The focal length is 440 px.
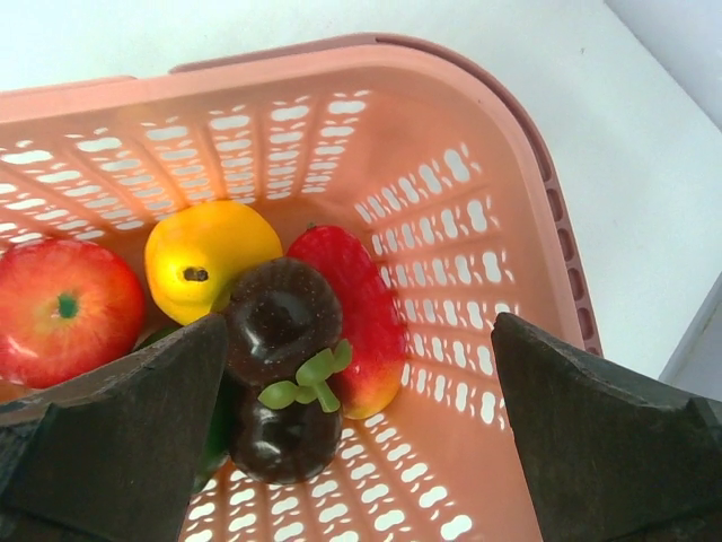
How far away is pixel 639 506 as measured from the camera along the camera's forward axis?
0.073 m

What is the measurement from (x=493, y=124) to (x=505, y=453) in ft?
0.440

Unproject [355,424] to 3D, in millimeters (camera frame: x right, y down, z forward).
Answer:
(-6, 100, 288)

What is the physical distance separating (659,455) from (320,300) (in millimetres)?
153

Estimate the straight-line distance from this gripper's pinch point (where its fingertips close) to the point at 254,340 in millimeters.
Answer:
62

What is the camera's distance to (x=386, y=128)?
0.596ft

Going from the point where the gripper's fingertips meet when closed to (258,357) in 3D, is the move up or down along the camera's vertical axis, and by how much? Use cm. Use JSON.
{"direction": "down", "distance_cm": 2.0}

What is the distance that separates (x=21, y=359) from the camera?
0.199m

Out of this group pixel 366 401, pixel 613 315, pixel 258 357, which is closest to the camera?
pixel 258 357

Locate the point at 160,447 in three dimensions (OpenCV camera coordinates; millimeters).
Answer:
(-46, 40, 99)

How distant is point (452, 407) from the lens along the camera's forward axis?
23.4 centimetres

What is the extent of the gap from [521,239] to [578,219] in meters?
0.237

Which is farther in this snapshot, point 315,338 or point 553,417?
point 315,338

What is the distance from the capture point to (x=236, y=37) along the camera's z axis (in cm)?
29.9

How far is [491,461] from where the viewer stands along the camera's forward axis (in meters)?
0.192

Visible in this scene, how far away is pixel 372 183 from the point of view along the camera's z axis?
0.250 metres

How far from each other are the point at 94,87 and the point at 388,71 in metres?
0.089

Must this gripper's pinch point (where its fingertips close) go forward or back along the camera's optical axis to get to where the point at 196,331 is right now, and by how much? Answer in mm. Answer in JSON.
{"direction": "back", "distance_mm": 27}

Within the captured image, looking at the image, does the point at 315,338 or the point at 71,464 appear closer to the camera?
the point at 71,464

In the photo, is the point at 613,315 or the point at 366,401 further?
the point at 613,315

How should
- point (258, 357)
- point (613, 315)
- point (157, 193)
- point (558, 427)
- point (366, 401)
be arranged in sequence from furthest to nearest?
point (613, 315), point (366, 401), point (157, 193), point (258, 357), point (558, 427)

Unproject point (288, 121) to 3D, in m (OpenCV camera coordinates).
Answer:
(-0.029, -0.057, 0.169)

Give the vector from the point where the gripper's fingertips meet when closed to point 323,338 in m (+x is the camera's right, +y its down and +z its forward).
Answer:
(-0.017, 0.014, 0.053)

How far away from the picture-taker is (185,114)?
143 mm

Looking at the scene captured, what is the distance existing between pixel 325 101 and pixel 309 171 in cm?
8.5

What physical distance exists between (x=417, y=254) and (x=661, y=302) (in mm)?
274

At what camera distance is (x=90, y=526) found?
0.076 meters
